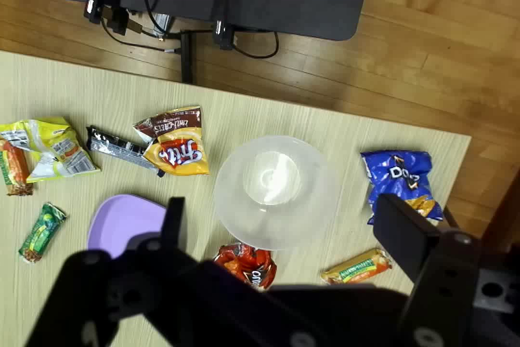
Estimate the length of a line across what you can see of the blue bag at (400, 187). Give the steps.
True span ≈ 10.5 cm
Opposite edges: (368, 192), (429, 183)
Span in pixels = √((429 − 368)² + (192 − 183)²) = 62 px
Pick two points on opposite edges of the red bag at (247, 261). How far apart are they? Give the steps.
True span ≈ 12.0 cm
Opposite edges: (219, 248), (275, 275)
Span in pixels = √((275 − 219)² + (275 − 248)²) = 62 px
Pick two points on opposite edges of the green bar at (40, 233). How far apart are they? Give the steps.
True span ≈ 12.7 cm
Opposite edges: (24, 259), (57, 207)
Span in pixels = √((57 − 24)² + (259 − 207)²) = 62 px
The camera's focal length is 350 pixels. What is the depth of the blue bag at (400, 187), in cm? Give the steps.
Depth = focal length × true span ÷ span in pixels = 350 × 10.5 ÷ 62 = 59.3 cm
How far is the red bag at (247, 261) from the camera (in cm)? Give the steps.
Depth = focal length × true span ÷ span in pixels = 350 × 12.0 ÷ 62 = 67.7 cm
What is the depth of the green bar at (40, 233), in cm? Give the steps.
Depth = focal length × true span ÷ span in pixels = 350 × 12.7 ÷ 62 = 71.7 cm
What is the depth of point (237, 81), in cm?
137.4
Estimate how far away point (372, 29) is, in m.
1.284
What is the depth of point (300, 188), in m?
0.656
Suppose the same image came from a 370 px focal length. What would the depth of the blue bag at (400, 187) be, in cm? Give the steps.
Depth = focal length × true span ÷ span in pixels = 370 × 10.5 ÷ 62 = 62.7 cm
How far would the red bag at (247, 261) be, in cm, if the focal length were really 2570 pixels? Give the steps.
Depth = focal length × true span ÷ span in pixels = 2570 × 12.0 ÷ 62 = 497.4 cm
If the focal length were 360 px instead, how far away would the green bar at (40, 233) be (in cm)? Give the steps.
Depth = focal length × true span ÷ span in pixels = 360 × 12.7 ÷ 62 = 73.7 cm
